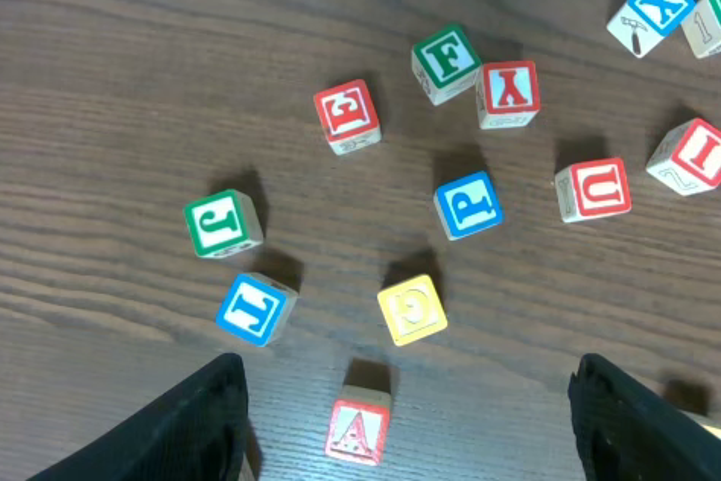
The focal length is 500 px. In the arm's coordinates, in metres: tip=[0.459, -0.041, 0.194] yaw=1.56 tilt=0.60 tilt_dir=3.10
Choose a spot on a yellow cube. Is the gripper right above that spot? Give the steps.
Yellow cube: pixel (409, 300)
Spot straight below the gripper: (396, 316)
Error right in the image ≈ 0.008 m
Error up in the image ≈ 0.009 m
Image right, in the arm's axes = (cos(yaw), sin(yaw)) = (cos(1.56), sin(1.56)) = (0.011, 1.000)
Image up, in the arm's axes = (-sin(yaw), cos(yaw)) = (-1.000, 0.011)
Move = error right × image right + error up × image up = 0.008 × (0.011, 1.000) + 0.009 × (-1.000, 0.011) = (-0.009, 0.008) m
New position = tip + move = (0.459, -0.041) + (-0.009, 0.008) = (0.450, -0.033) m
Length of the move = √((-0.009)² + 0.008²) = 0.012 m
Lined up (within 0.02 m)? 0.012 < 0.02, so yes
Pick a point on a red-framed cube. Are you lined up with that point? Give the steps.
Red-framed cube: pixel (346, 107)
Spot straight below the gripper: (396, 316)
Error right in the image ≈ -0.028 m
Error up in the image ≈ 0.114 m
Image right, in the arm's axes = (cos(yaw), sin(yaw)) = (cos(1.56), sin(1.56)) = (0.011, 1.000)
Image up, in the arm's axes = (-sin(yaw), cos(yaw)) = (-1.000, 0.011)
Move = error right × image right + error up × image up = -0.028 × (0.011, 1.000) + 0.114 × (-1.000, 0.011) = (-0.114, -0.027) m
New position = tip + move = (0.459, -0.041) + (-0.114, -0.027) = (0.345, -0.068) m
Length of the move = √((-0.114)² + (-0.027)²) = 0.117 m
Lined up (within 0.02 m)? 0.117 ≥ 0.02, so no
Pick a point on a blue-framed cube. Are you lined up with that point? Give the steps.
Blue-framed cube: pixel (467, 201)
Spot straight below the gripper: (396, 316)
Error right in the image ≈ 0.039 m
Error up in the image ≈ 0.061 m
Image right, in the arm's axes = (cos(yaw), sin(yaw)) = (cos(1.56), sin(1.56)) = (0.011, 1.000)
Image up, in the arm's axes = (-sin(yaw), cos(yaw)) = (-1.000, 0.011)
Move = error right × image right + error up × image up = 0.039 × (0.011, 1.000) + 0.061 × (-1.000, 0.011) = (-0.061, 0.040) m
New position = tip + move = (0.459, -0.041) + (-0.061, 0.040) = (0.398, -0.001) m
Length of the move = √((-0.061)² + 0.040²) = 0.073 m
Lined up (within 0.02 m)? 0.073 ≥ 0.02, so no
